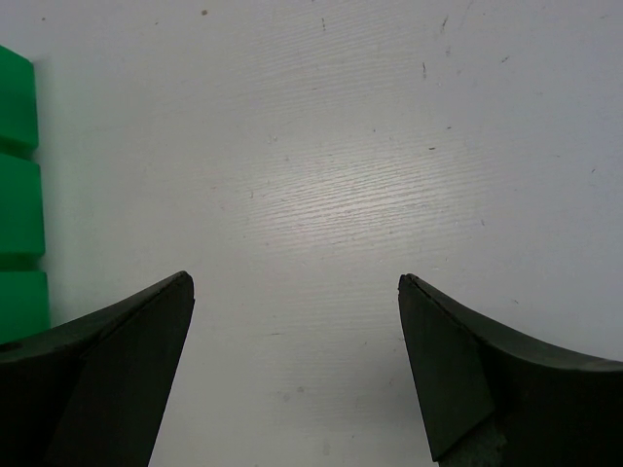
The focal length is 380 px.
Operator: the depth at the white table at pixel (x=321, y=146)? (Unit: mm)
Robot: About 341 mm from the camera.
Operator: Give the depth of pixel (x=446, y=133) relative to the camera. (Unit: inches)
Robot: Depth: 12.4 in.
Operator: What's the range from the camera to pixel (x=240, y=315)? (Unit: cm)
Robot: It's about 34.9 cm away.
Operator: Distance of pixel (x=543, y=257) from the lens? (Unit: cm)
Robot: Estimated at 29.1 cm.
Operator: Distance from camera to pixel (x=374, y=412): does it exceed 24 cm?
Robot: Yes
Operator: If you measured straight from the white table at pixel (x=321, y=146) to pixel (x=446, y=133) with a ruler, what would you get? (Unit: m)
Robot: ~0.106 m
